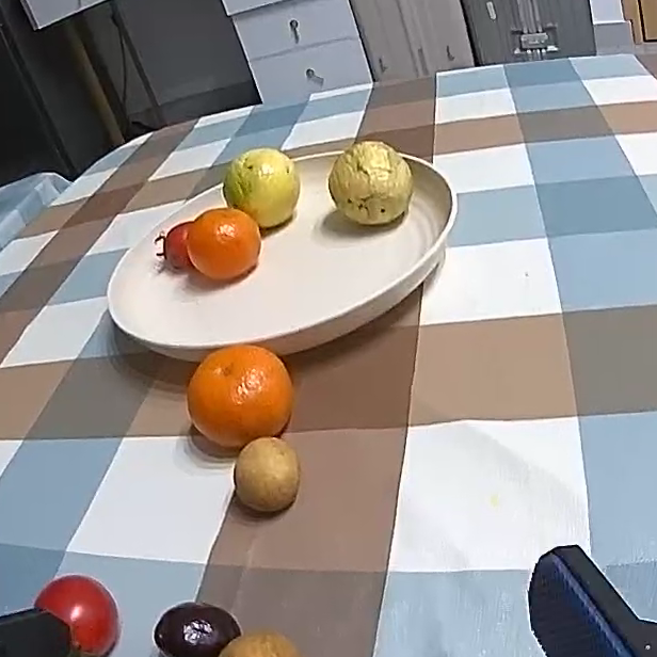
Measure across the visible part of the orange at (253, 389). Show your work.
Real size ~ 4.2 cm
Edges: (188, 413), (290, 376)
Apparent size = sqrt((290 - 188)**2 + (413 - 376)**2) = 109 px
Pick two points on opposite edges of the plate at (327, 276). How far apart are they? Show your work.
Real size ~ 18.7 cm
Edges: (137, 339), (447, 183)
Apparent size = sqrt((447 - 137)**2 + (339 - 183)**2) = 347 px
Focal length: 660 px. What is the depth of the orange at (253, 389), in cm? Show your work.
Distance from the camera = focal length * real size / apparent size = 660 * 4.2 / 109 = 25.4 cm
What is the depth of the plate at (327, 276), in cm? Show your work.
Distance from the camera = focal length * real size / apparent size = 660 * 18.7 / 347 = 35.6 cm
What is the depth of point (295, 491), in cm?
22.8
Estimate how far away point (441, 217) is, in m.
0.33
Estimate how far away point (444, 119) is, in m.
0.47
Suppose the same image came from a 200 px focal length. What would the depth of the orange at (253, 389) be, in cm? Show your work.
Distance from the camera = focal length * real size / apparent size = 200 * 4.2 / 109 = 7.7 cm
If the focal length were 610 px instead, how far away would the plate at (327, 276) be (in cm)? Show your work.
Distance from the camera = focal length * real size / apparent size = 610 * 18.7 / 347 = 32.9 cm
